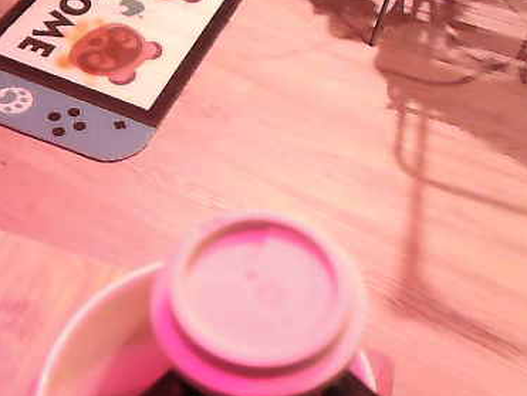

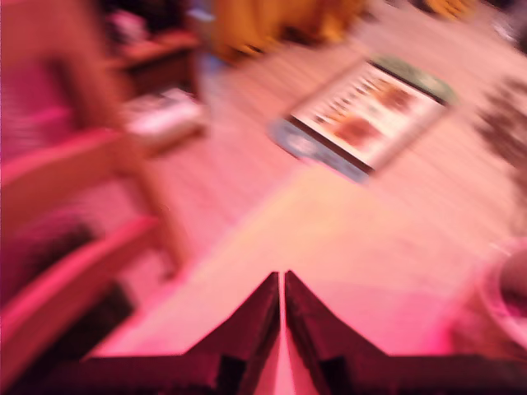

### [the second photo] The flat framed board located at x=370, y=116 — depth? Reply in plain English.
Around 1.55 m.

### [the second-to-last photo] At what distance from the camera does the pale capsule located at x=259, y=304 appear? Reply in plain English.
Roughly 0.10 m.

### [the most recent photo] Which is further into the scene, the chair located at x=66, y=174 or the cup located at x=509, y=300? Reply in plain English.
The chair, by depth.

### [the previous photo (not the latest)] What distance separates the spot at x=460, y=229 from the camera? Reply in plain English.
Maybe 1.25 m.

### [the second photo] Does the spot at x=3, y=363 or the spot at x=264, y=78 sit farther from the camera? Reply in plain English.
My answer is the spot at x=264, y=78.

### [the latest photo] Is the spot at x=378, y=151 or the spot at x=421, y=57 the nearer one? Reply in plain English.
That's the spot at x=378, y=151.

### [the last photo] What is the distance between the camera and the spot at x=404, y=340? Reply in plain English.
0.28 m.

